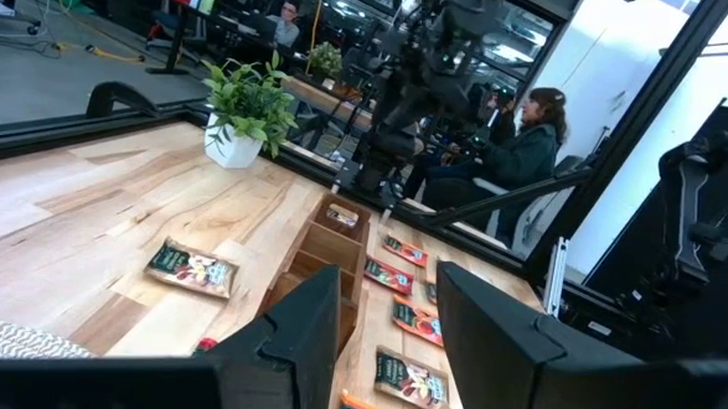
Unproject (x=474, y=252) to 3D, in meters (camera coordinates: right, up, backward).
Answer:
(0.212, -0.092, -0.779)

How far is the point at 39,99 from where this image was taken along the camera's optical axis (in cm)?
248.3

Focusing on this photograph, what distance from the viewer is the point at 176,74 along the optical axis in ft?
13.20

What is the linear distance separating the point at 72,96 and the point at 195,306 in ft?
10.54

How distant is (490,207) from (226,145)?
478 millimetres

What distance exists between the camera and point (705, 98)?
2.53 meters

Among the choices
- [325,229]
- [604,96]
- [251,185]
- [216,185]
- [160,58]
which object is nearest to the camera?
[325,229]

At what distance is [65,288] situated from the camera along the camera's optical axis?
0.29 metres

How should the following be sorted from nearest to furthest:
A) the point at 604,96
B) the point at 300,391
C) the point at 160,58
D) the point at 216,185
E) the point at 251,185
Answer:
1. the point at 300,391
2. the point at 216,185
3. the point at 251,185
4. the point at 604,96
5. the point at 160,58

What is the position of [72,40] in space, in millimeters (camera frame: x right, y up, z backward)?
(-2676, 1509, -3623)

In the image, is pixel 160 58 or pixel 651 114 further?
pixel 160 58

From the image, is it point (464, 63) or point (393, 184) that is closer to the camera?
point (464, 63)

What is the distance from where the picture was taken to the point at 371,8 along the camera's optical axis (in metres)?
3.49

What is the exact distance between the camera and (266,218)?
0.54m

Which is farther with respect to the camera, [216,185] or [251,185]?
[251,185]

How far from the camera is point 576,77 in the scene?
134.40 inches

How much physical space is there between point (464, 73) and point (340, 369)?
39.9cm

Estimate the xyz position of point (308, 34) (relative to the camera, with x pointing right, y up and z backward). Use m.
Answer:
(-0.491, 1.493, -3.536)

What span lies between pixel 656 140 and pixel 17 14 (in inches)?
200.52

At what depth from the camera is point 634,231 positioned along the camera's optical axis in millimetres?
2089

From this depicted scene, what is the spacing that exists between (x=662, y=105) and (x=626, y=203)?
2339mm

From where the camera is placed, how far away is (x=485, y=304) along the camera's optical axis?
0.08 m

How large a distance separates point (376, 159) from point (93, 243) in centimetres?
48.0
